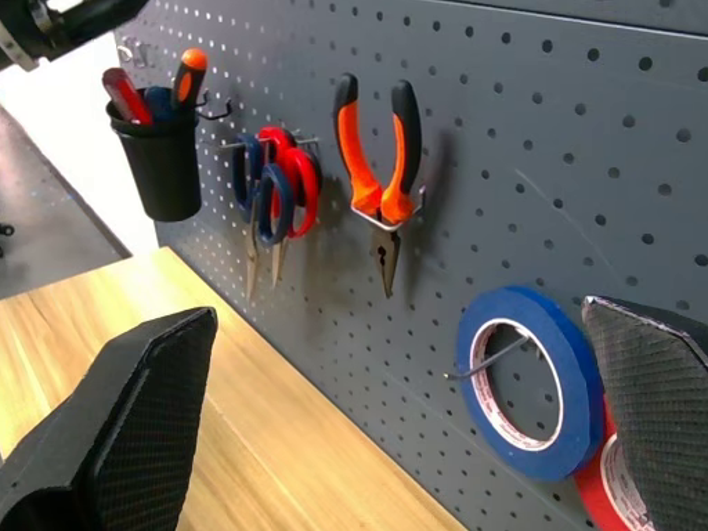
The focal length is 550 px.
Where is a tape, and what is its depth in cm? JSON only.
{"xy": [551, 459], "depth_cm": 29.6}
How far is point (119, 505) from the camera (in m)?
0.064
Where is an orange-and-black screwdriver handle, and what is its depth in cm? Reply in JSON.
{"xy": [397, 205], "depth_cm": 32.1}
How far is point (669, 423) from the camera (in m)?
0.079
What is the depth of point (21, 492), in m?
0.056
